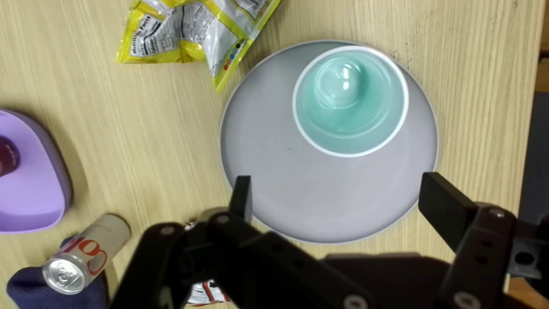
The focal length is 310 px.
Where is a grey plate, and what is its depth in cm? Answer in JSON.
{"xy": [274, 150], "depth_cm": 40.3}
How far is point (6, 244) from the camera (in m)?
0.513
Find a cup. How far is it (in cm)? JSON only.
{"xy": [349, 101], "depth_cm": 37.2}
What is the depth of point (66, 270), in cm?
38.1
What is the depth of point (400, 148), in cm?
38.4
